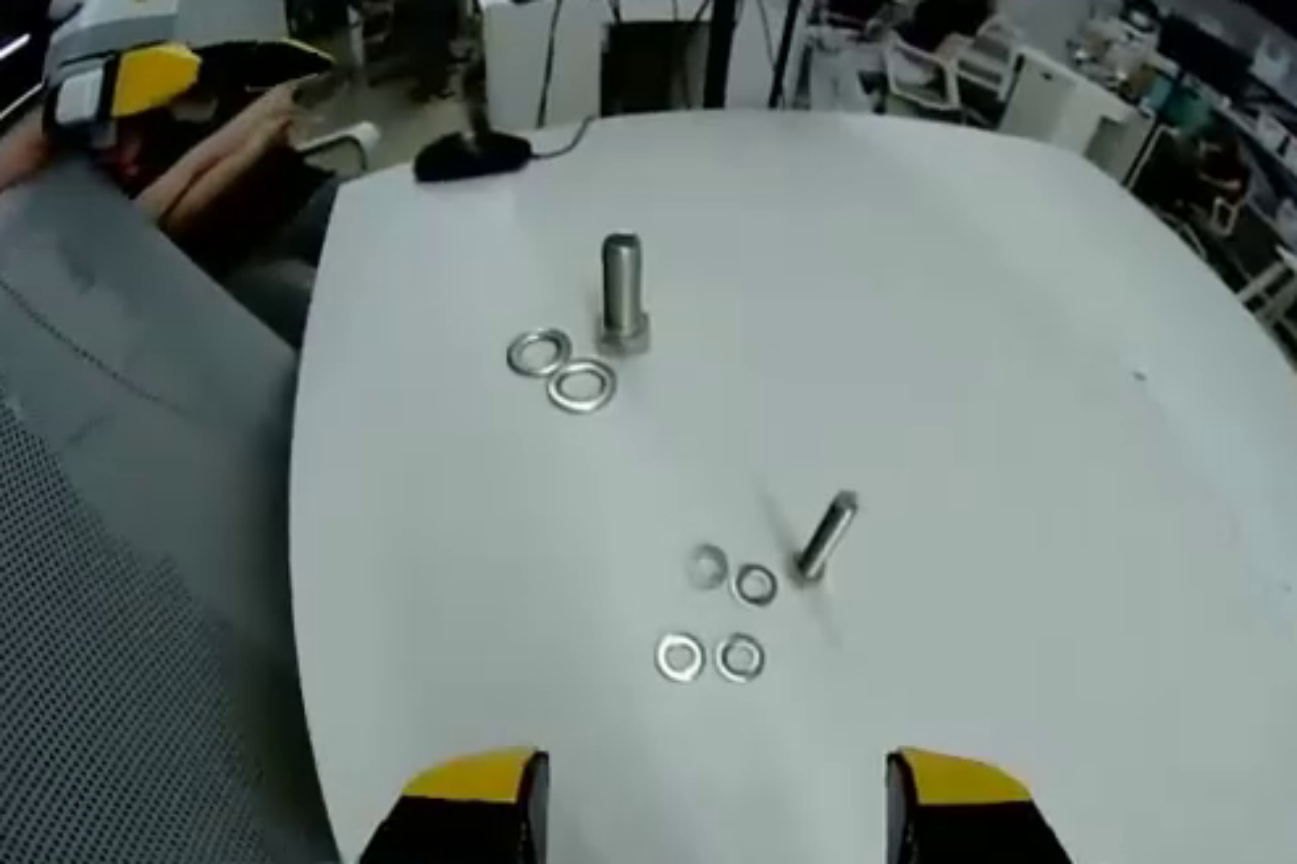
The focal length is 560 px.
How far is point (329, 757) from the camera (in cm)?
17.9
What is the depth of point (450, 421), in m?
0.267
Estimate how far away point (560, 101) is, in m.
1.516
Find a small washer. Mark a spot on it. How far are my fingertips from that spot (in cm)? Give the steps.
Where the fingertips would meet: pixel (735, 739), depth ≈ 12.8 cm
Small washer: pixel (581, 371), depth ≈ 28.7 cm
Forward = object depth - fingertip depth = 28.7 - 12.8 = 15.9 cm
Right of the fingertips ≈ -6.9 cm
Down from the fingertips ≈ -13.1 cm
Total distance = √(forward² + right² + down²) = √(15.9² + (-6.9)² + (-13.1)²) = 21.7 cm
